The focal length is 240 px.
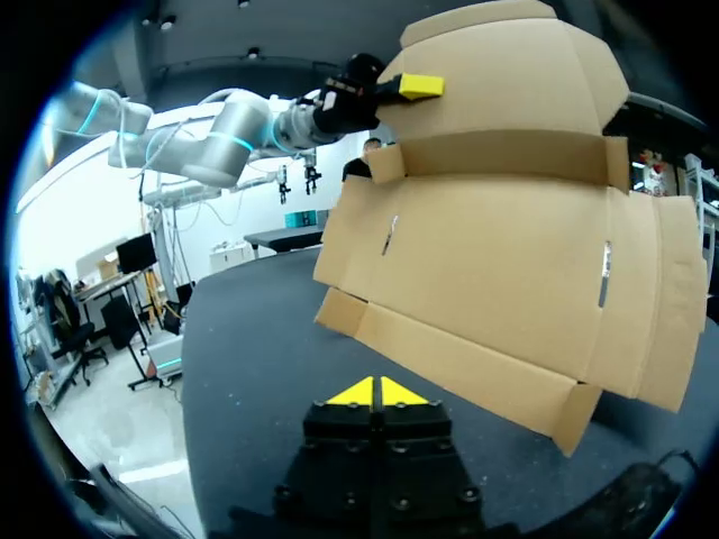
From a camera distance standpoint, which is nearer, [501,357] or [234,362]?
[501,357]

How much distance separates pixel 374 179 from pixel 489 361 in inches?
8.00

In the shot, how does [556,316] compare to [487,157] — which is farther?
[487,157]

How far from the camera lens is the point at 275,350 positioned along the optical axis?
20.5 centimetres

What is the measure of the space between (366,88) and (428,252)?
0.659 ft

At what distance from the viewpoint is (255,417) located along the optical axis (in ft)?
0.417

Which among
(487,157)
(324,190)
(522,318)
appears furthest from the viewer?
(324,190)

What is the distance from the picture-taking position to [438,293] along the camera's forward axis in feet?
0.599

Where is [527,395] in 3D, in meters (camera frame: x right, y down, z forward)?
(0.094, 0.067, 0.112)

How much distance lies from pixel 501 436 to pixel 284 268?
513 millimetres

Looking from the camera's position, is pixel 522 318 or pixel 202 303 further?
pixel 202 303

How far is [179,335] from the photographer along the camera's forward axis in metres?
1.069

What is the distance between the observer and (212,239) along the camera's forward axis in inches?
90.42

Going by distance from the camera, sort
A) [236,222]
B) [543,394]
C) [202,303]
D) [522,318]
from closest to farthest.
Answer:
[543,394] → [522,318] → [202,303] → [236,222]

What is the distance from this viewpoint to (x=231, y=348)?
8.12 inches

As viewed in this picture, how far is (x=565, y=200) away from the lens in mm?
111

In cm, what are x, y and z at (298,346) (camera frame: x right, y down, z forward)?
(-7.5, 5.6, 21.3)

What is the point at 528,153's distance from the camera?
0.125 m

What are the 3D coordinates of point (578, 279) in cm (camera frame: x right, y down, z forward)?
(12.5, -0.6, 10.5)

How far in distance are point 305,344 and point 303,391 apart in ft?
0.221

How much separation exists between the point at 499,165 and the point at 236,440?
0.896 ft

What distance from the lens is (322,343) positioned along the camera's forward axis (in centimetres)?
21.8

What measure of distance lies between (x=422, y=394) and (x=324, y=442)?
95 millimetres
